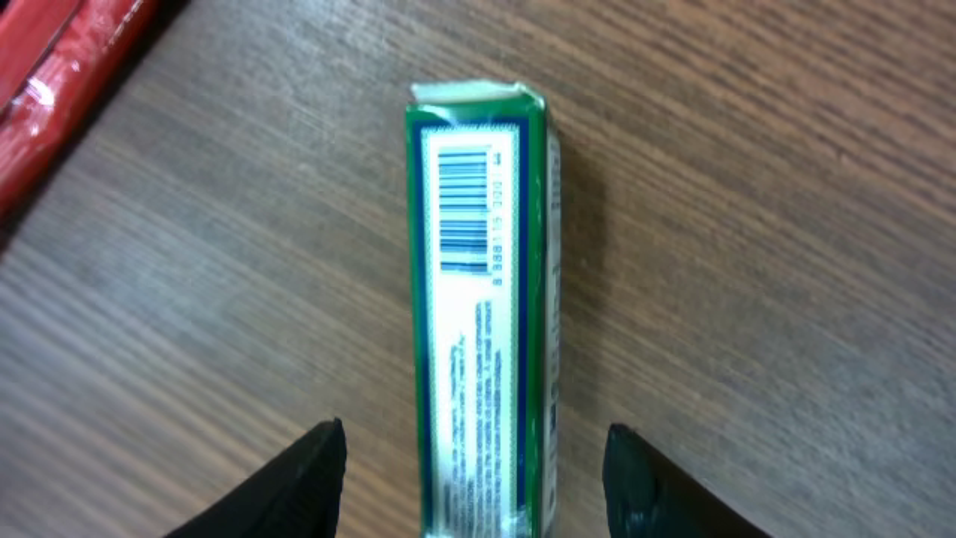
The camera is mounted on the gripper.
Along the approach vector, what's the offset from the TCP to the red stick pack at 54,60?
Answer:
6.5 cm.
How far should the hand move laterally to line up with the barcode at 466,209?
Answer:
0.1 cm left.
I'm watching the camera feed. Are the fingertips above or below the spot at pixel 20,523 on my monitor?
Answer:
Above.
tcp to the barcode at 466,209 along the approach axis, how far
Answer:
1.1 cm.
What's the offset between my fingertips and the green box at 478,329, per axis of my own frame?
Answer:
0.1 cm right, 2.4 cm up and 0.5 cm forward.
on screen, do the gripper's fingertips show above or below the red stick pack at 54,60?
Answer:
Below.
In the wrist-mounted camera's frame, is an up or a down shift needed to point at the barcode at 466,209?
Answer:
Up.
